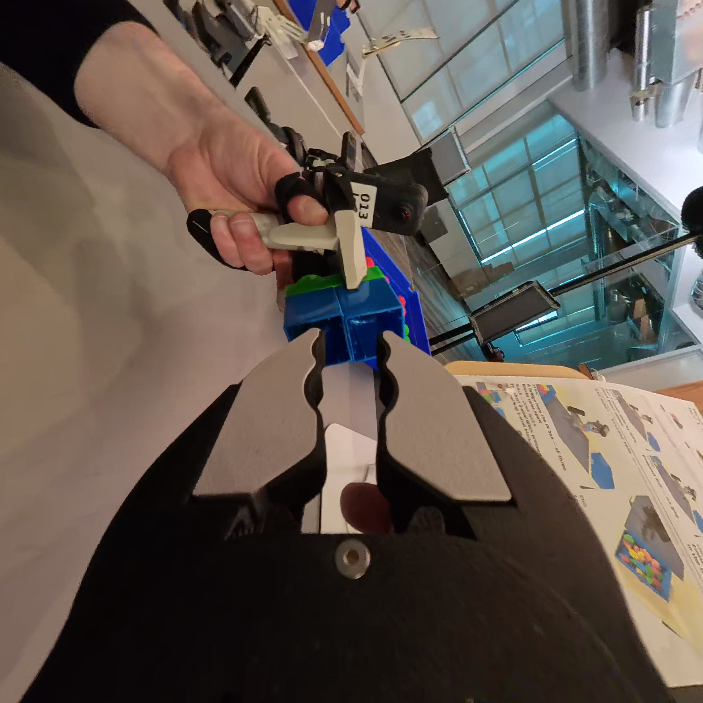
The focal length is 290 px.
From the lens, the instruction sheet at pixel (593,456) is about 33.8 cm away.
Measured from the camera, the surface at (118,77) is 19.8 cm away.
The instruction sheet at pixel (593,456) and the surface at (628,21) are 574.3 cm apart.
